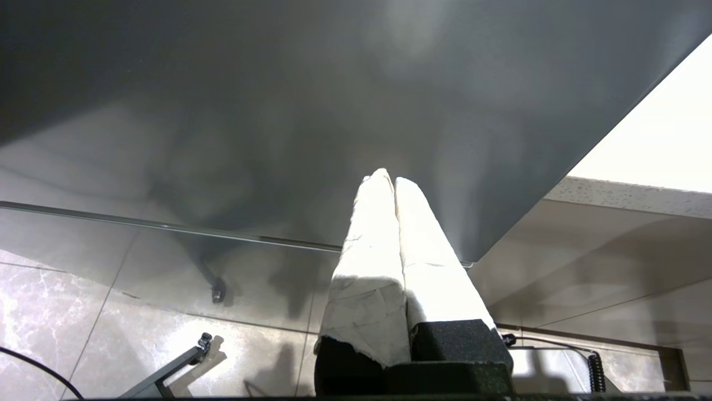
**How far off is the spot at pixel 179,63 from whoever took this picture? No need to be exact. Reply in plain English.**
The camera is separated from the spot at pixel 179,63 by 114 mm.

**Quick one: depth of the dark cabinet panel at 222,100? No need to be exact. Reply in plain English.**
The distance between the lens and the dark cabinet panel at 222,100 is 122 mm.

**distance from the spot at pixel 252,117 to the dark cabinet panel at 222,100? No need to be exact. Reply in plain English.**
Straight-line distance, the spot at pixel 252,117 to the dark cabinet panel at 222,100: 11 mm.

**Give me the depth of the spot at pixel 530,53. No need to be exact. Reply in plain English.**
From where the picture was taken, the spot at pixel 530,53 is about 91 mm away.

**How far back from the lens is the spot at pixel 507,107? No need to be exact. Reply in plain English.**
The depth of the spot at pixel 507,107 is 107 mm.

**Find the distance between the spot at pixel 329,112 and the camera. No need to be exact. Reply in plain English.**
The scene depth at the spot at pixel 329,112 is 120 mm.

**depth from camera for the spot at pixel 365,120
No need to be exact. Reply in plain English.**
Measured from the camera, the spot at pixel 365,120 is 120 mm away.

